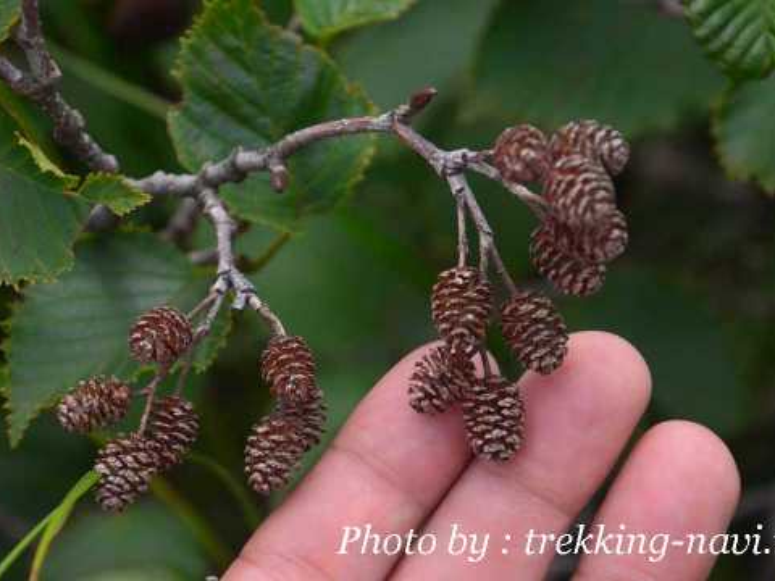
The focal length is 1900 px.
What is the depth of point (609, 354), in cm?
28.8
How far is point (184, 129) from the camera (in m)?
0.286
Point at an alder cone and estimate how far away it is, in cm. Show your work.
Position in the image: (281, 443)
Edges: (251, 486), (315, 399)
Size in the image = √((315 − 251)² + (486 − 399)²) = 108 px
Real size ≈ 1.5 cm
Depth = focal length × real size / size in the image = 1900 × 1.5 / 108 = 26.4 cm
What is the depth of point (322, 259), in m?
0.345
